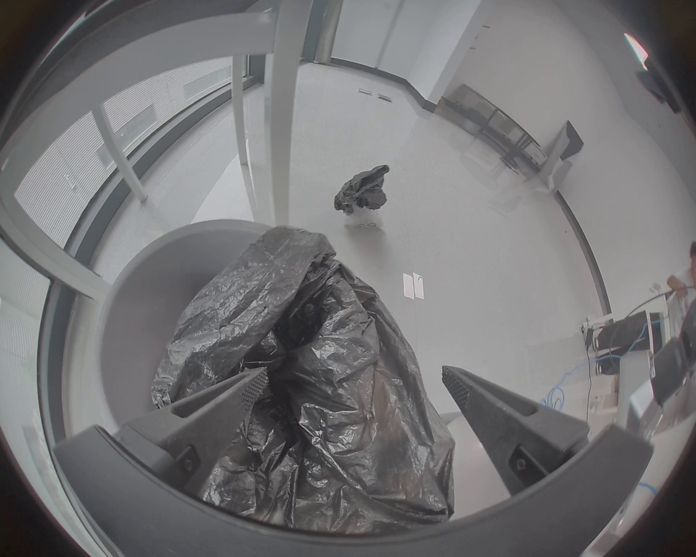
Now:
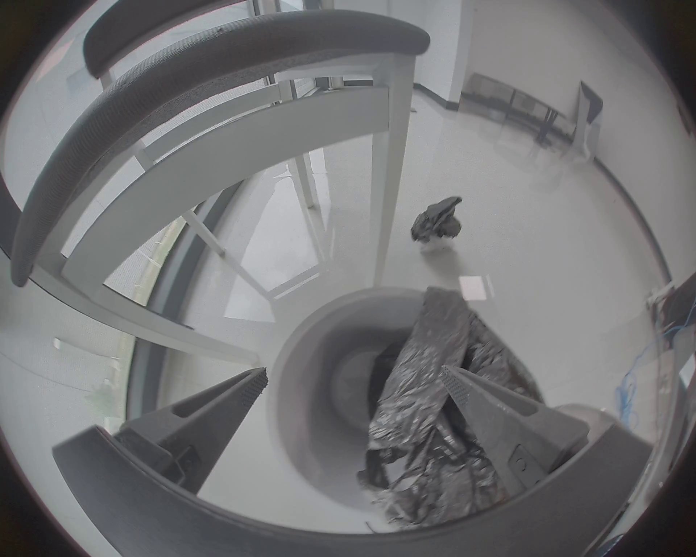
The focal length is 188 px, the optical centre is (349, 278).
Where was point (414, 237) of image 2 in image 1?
[337, 206]
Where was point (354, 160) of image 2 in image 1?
[307, 128]
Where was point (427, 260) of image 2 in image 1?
[350, 235]
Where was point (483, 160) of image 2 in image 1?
[441, 159]
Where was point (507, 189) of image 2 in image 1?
[457, 189]
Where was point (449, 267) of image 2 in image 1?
[374, 248]
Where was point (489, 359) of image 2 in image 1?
[350, 326]
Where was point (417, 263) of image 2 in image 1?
[338, 235]
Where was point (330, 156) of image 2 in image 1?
hidden
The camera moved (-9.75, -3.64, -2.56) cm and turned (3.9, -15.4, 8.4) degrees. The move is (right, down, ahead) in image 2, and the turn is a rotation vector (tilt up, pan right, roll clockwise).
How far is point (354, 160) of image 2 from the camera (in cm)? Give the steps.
Match in image 1: (307, 128)
Lens distortion: too large to triangulate
Estimated depth ≈ 75.0 cm
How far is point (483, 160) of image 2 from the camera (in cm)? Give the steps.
Match in image 1: (441, 159)
Lens distortion: too large to triangulate
Estimated depth ≈ 72.1 cm
